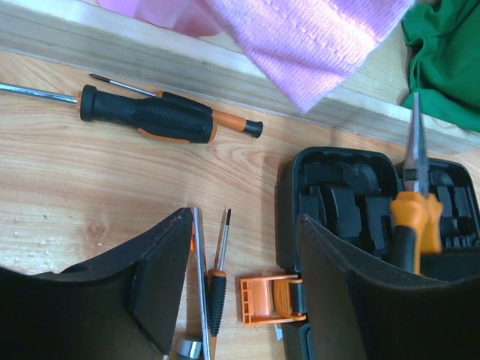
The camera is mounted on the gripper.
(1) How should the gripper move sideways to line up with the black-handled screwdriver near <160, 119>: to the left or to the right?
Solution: left
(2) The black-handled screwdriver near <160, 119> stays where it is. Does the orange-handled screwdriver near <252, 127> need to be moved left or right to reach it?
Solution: left
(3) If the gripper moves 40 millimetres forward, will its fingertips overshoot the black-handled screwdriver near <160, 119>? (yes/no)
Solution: no
